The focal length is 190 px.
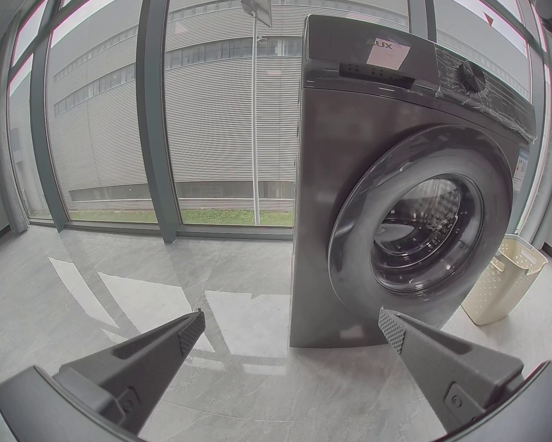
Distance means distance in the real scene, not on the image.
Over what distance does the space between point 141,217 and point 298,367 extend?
141.1cm

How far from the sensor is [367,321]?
1.511 ft

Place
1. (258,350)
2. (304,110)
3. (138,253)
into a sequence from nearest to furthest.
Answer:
(304,110) < (258,350) < (138,253)

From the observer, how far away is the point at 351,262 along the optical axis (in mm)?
319

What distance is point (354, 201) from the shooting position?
0.899ft

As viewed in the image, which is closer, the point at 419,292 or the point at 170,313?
the point at 419,292

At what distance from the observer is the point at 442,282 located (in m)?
0.382

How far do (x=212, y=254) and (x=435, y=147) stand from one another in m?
1.076

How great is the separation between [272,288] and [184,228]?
0.768 meters

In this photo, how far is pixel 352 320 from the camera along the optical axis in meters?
0.460

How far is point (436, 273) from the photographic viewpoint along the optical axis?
1.246 feet

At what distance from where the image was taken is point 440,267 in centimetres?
37.9

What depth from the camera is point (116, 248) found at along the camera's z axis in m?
1.057

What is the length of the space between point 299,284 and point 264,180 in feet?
2.583

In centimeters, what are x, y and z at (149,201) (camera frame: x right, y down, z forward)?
(-89.0, -13.5, 116.8)

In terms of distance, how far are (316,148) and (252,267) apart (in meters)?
0.791

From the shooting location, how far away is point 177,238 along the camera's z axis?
46.83 inches

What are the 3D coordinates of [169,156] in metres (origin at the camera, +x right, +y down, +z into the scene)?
(-0.658, -0.395, 1.031)

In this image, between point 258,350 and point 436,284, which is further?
point 258,350

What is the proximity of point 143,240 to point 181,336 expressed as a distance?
1407 millimetres

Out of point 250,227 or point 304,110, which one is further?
point 250,227

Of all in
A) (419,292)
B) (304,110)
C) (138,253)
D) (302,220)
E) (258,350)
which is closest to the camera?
(304,110)

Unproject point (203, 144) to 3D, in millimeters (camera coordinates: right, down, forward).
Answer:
(-419, -434, 996)
